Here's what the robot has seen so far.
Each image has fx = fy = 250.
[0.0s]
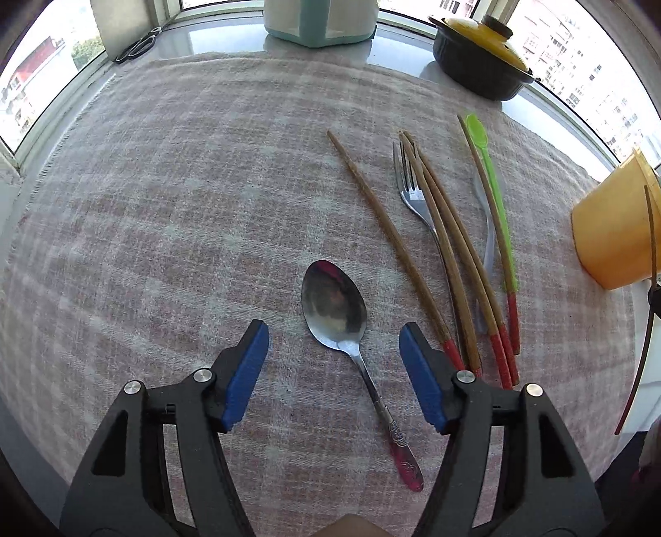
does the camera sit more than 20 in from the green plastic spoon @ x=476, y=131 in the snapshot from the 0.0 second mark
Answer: no
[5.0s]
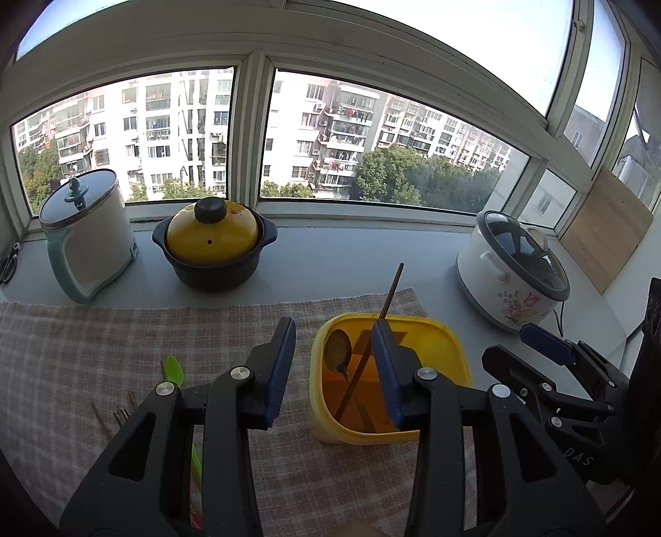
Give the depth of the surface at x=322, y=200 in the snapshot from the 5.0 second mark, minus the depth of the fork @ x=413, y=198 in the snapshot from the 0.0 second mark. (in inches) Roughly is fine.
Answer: 16
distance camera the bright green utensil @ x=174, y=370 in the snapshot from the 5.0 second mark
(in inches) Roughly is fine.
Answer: 10
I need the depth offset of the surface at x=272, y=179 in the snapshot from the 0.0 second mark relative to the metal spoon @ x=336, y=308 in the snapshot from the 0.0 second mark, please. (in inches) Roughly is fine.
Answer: 1
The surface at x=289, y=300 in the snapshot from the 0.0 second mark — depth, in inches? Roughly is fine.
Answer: 6
